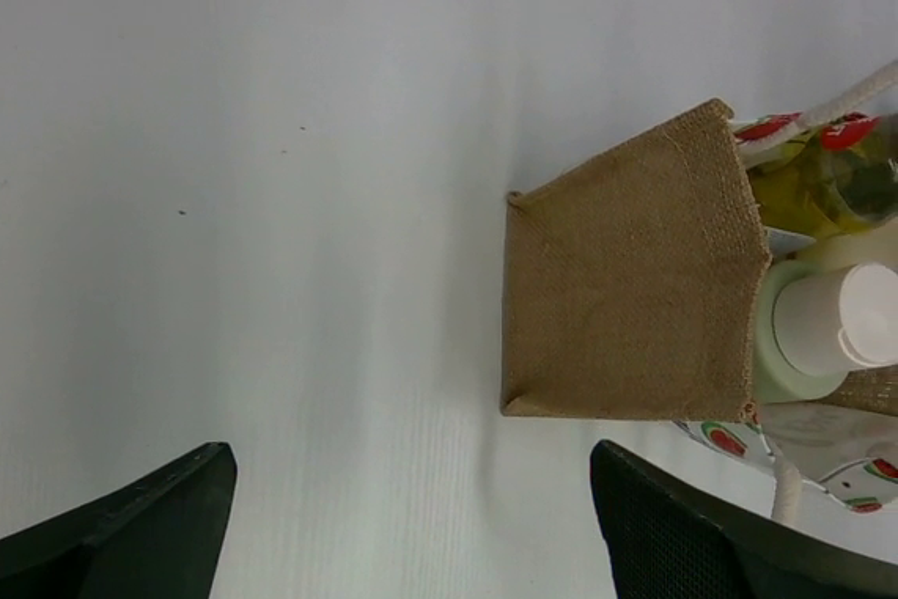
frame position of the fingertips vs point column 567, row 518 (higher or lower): higher
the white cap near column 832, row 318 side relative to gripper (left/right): right
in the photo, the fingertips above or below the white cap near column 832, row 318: below
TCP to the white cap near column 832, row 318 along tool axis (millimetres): 114
